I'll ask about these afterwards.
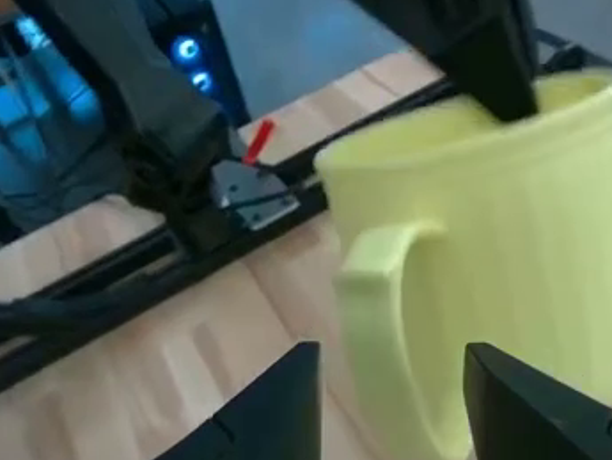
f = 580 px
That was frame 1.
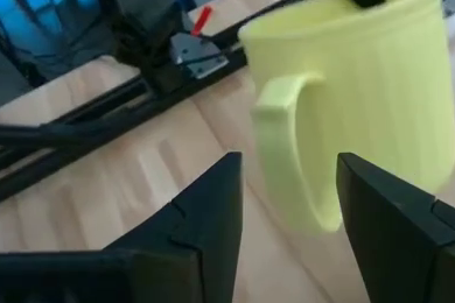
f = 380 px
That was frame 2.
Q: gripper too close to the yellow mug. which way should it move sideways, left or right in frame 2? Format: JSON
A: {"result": "left"}
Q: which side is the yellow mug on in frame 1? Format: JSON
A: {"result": "right"}
